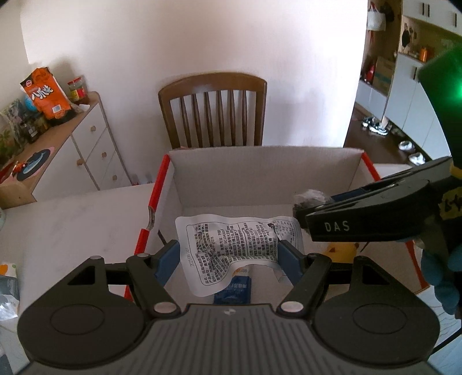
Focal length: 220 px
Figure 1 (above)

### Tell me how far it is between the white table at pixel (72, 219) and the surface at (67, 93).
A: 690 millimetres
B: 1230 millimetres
A

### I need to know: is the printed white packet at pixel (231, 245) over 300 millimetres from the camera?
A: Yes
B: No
B

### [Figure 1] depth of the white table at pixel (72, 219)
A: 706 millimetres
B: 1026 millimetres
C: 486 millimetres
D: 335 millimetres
D

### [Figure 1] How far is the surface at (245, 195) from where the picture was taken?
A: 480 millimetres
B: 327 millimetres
B

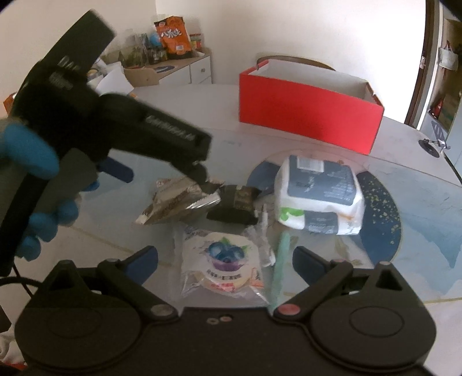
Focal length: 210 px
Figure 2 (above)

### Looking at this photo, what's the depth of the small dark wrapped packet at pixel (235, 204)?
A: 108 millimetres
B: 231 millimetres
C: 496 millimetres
B

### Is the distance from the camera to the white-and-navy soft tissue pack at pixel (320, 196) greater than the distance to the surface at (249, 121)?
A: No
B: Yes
A

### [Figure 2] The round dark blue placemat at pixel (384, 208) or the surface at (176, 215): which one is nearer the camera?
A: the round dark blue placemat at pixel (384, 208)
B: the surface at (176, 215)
B

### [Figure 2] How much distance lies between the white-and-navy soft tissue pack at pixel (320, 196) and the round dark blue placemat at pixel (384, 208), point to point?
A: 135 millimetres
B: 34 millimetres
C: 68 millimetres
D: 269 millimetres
A

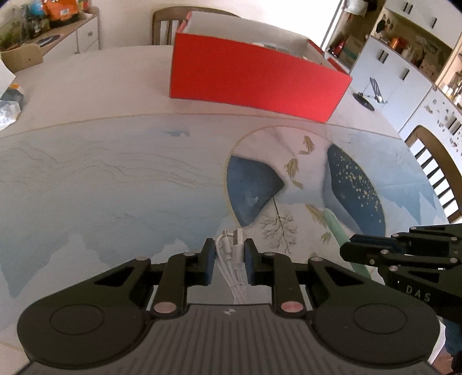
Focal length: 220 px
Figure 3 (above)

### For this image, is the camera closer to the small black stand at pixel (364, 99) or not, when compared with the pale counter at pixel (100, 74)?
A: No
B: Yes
A

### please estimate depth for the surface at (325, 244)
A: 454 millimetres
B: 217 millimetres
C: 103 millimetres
B

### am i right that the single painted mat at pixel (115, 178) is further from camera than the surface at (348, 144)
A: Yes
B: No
B

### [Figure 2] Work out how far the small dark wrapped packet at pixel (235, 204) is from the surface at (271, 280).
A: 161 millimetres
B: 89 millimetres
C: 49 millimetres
B

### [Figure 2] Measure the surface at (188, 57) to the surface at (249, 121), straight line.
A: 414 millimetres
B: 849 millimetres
B

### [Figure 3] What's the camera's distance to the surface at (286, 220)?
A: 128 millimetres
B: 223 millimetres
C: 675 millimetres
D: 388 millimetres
B

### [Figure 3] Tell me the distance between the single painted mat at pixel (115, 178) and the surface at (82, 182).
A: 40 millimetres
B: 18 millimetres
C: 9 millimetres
A

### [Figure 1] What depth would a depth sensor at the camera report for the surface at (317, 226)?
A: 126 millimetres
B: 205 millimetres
A

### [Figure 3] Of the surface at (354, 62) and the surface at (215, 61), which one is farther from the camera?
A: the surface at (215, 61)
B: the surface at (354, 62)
B

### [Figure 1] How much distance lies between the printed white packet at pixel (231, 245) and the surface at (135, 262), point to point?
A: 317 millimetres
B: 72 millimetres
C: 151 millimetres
B

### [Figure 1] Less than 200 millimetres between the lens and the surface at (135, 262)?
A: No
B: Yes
B

